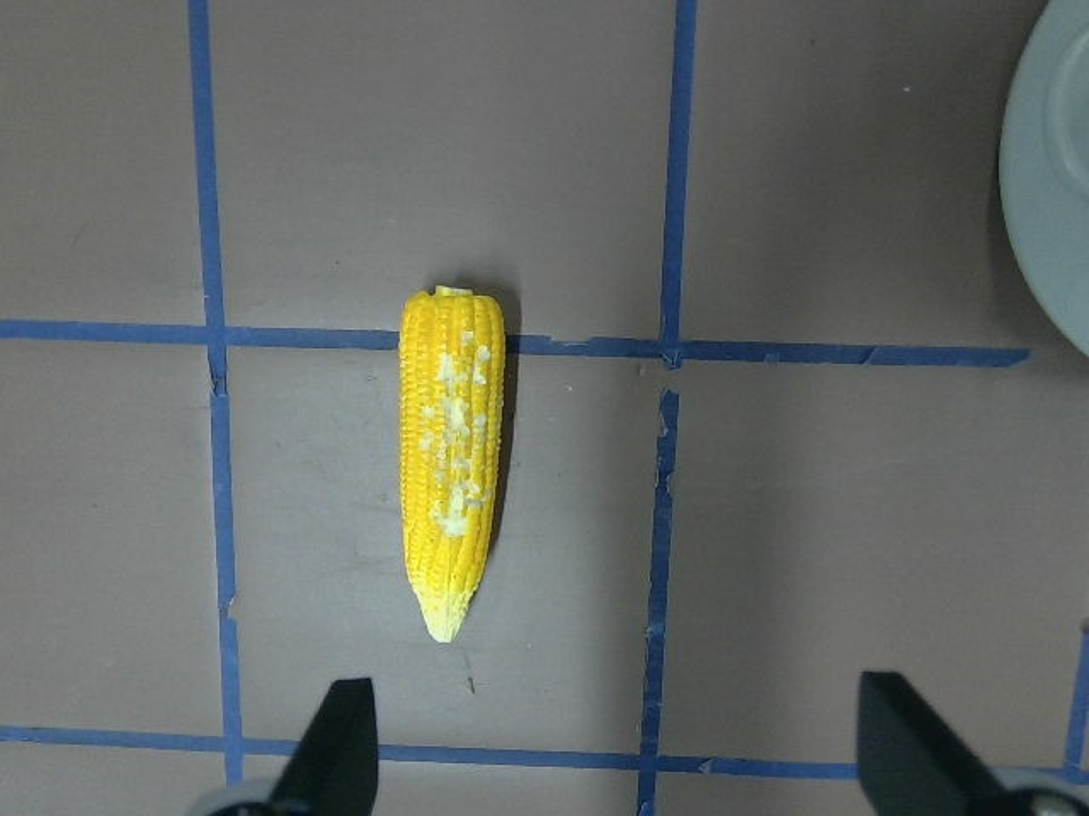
How long is the corn please? A rough figure will do. 18 centimeters
To pick up the corn, how wide is it across? A rough figure will do. 5 centimeters
Estimate depth: the corn. A rough figure will do. 37 centimeters
